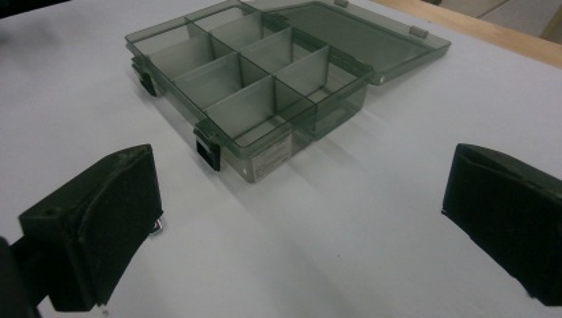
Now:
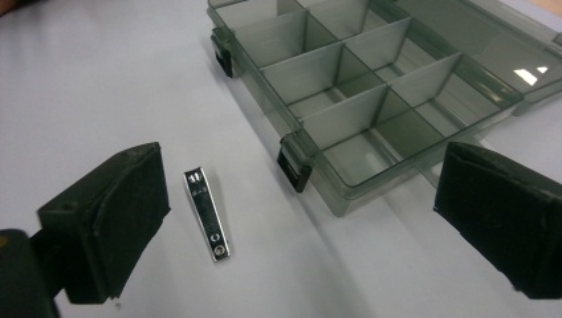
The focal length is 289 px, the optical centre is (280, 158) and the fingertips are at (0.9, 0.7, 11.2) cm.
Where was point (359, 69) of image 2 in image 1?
[257, 71]
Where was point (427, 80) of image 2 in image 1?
[309, 70]
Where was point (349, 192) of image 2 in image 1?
[246, 154]
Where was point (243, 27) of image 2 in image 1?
[156, 52]
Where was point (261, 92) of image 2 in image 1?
[176, 98]
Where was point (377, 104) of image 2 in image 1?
[270, 93]
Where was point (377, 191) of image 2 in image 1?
[275, 154]
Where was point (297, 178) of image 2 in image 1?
[212, 158]
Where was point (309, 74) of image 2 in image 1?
[217, 81]
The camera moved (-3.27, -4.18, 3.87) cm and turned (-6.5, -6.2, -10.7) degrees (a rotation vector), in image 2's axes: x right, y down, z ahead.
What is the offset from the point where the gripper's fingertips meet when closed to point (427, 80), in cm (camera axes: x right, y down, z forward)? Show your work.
In image 1: (309, 70)
Lens distortion: small
With the camera's turn undone = (309, 70) rotated by (6.5, 6.2, 10.7) degrees = (363, 41)
Parallax in x = 363 − 427 = -64 px
Pixels from centre = 363 − 280 = 83 px
Depth = (focal length × move right − pixels from centre × move ahead) ÷ parallax = (289 × (-3.27) − 83 × 3.87) ÷ (-64) = (-945.03 − 321.21) ÷ (-64) = -1266.24 ÷ (-64) = 19.8 cm
Right of the camera = (x − centre x) × depth ÷ focal length = (427 − 280) × 19.8 ÷ 289 = 10.1 cm
Down from the camera = (y − centre y) × depth ÷ focal length = (80 − 158) × 19.8 ÷ 289 = -5.3 cm
From the fingertips = (right, down, depth) − fingertips = (10.1, -5.3, 19.8) − (0.9, 0.7, 11.2) = (9.2, -6.0, 8.6) cm
Between the fingers? no
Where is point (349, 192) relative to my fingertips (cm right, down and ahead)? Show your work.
In image 1: (246, 154)
Lens distortion: small
With the camera's turn undone = (246, 154) rotated by (6.5, 6.2, 10.7) degrees = (282, 118)
Parallax in y = 118 − 192 = -74 px
Pixels from centre = 118 − 158 = -40 px
Depth = (focal length × move down − pixels from centre × move ahead) ÷ parallax = (289 × (-4.18) − (-40) × 3.87) ÷ (-74) = (-1208.02 − (-154.8)) ÷ (-74) = -1053.22 ÷ (-74) = 14.2 cm
Right of the camera = (x − centre x) × depth ÷ focal length = (349 − 280) × 14.2 ÷ 289 = 3.4 cm
Down from the camera = (y − centre y) × depth ÷ focal length = (192 − 158) × 14.2 ÷ 289 = 1.7 cm
From the fingertips = (right, down, depth) − fingertips = (3.4, 1.7, 14.2) − (0.9, 0.7, 11.2) = (2.5, 1.0, 3.0) cm
Between the fingers? no
